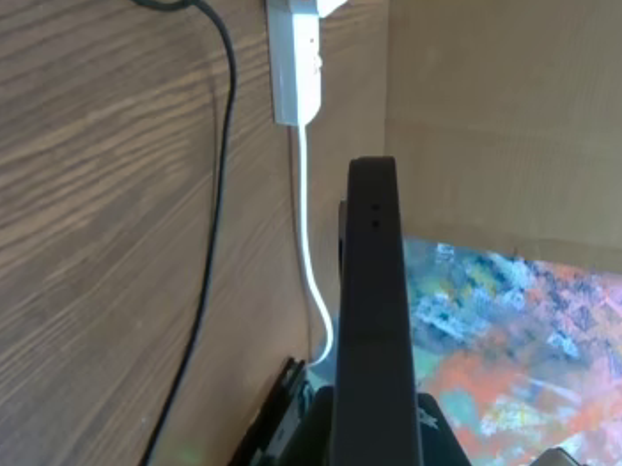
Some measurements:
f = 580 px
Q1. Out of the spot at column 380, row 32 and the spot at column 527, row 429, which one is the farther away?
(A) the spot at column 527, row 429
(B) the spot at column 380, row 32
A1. (A) the spot at column 527, row 429

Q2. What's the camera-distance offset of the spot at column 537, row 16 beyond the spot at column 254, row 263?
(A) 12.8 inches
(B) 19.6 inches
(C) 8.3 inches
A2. (C) 8.3 inches

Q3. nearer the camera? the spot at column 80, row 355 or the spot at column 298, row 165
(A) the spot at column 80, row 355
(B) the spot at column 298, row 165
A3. (A) the spot at column 80, row 355

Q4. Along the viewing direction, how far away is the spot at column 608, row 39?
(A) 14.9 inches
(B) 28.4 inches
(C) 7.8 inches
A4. (B) 28.4 inches

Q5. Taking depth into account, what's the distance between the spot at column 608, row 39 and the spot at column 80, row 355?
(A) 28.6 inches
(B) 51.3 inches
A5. (A) 28.6 inches

